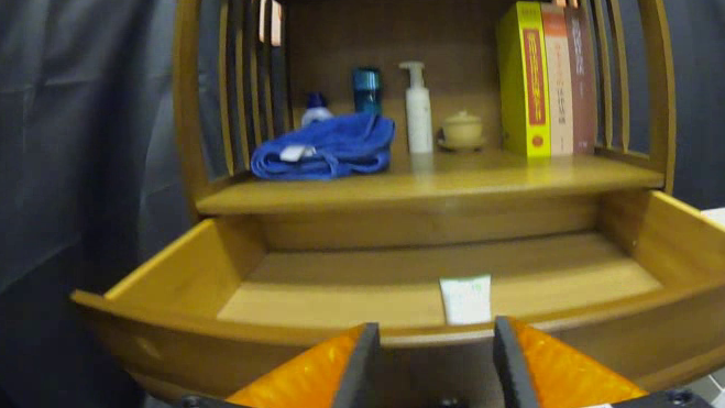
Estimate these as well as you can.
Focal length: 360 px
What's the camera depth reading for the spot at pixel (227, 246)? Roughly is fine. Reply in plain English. That's 43 centimeters.
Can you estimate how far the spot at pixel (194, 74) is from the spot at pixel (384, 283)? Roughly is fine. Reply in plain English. Straight line: 37 centimeters.
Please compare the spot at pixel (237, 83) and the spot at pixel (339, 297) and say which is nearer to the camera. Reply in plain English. It's the spot at pixel (339, 297).
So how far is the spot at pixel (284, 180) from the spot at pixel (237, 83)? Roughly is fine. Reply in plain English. Best guess: 19 centimeters.
